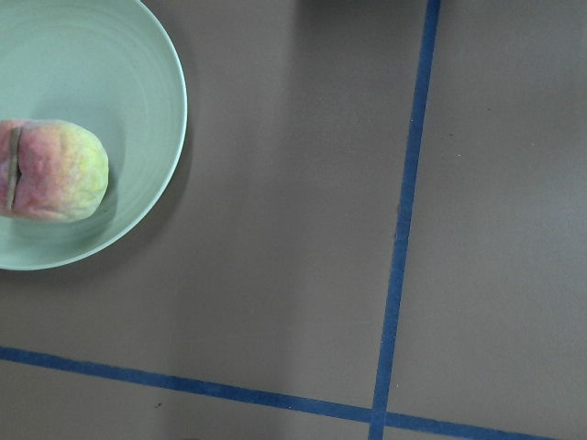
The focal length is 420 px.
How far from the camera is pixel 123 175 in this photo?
1.050 feet

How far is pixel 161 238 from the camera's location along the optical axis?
327 millimetres

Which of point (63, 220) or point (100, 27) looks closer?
point (63, 220)

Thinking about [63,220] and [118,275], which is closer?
[63,220]

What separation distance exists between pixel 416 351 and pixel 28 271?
30.2cm

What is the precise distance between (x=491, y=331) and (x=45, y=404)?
33.7 centimetres

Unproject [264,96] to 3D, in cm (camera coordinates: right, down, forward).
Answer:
(-2.4, -9.6, 33.3)

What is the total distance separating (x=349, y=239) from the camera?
0.321 meters

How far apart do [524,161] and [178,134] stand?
0.851ft

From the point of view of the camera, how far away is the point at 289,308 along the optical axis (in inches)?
12.52

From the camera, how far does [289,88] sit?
333mm

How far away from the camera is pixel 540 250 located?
1.033 ft

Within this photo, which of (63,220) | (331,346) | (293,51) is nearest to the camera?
(63,220)

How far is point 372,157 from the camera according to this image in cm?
32.5

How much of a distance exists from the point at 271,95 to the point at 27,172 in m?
0.177

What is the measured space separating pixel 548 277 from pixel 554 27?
0.637ft

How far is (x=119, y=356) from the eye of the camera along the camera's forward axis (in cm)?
32.0

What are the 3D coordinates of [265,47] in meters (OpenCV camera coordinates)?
(-0.023, -0.136, 0.336)

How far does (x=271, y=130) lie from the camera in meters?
0.330

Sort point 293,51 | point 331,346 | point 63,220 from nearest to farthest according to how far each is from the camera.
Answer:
point 63,220 → point 331,346 → point 293,51

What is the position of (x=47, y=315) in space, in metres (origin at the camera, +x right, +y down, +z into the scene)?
(-0.190, 0.074, 0.325)

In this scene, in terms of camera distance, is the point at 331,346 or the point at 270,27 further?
the point at 270,27

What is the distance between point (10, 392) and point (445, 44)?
16.85 inches
